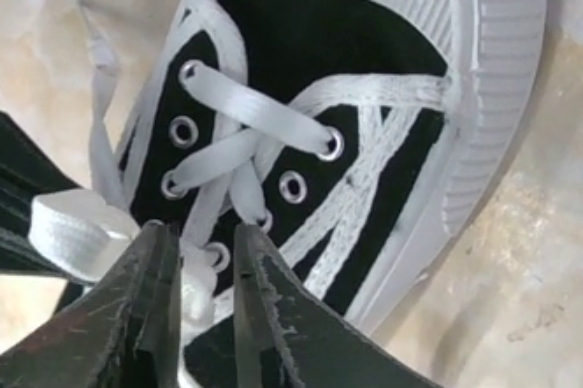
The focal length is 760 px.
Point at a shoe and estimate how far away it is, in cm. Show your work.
Position in the image: (327, 116)
Edge pixels: (155, 72), (435, 260)
Apparent size = √((435 − 155)² + (260 − 72)²) = 337 px
True size ≈ 9.2 cm
Distance from the camera = focal length × true size / apparent size = 760 × 9.2 / 337 = 20.7 cm
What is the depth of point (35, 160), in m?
0.177
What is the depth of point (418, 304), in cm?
22.9
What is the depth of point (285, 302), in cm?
10.0
